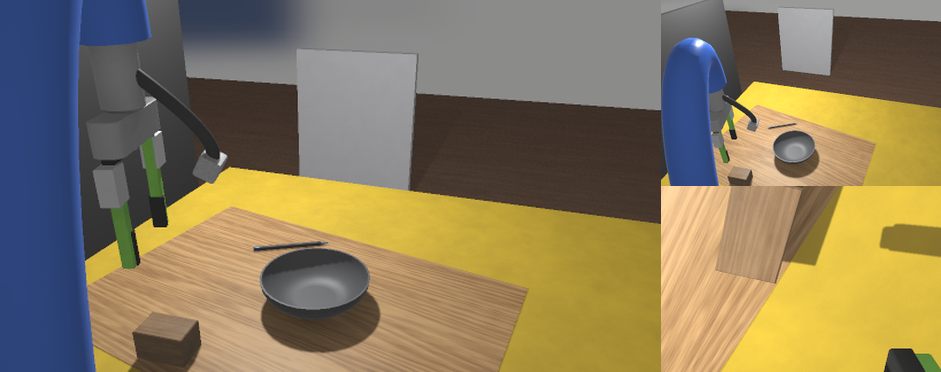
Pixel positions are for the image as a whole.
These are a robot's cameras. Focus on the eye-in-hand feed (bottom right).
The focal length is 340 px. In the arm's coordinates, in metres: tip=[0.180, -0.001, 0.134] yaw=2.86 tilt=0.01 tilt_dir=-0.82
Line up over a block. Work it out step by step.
Block: pixel (758, 222)
Going straight down, the gripper lands at: (765, 237)
Error right in the image ≈ -0.005 m
Error up in the image ≈ 0.010 m
Image right, in the arm's axes = (cos(yaw), sin(yaw)) = (cos(2.86), sin(2.86)) = (-0.961, 0.278)
Image up, in the arm's axes = (-sin(yaw), cos(yaw)) = (-0.278, -0.961)
Move = error right * image right + error up * image up = -0.005 * (-0.961, 0.278) + 0.010 * (-0.278, -0.961) = (0.002, -0.011) m
New position = tip + move = (0.180, -0.001) + (0.002, -0.011) = (0.182, -0.012) m
Distance to move = sqrt(0.002^2 + (-0.011)^2) = 0.011 m
Already lined up (within 0.02 m)? 0.011 < 0.02, so yes
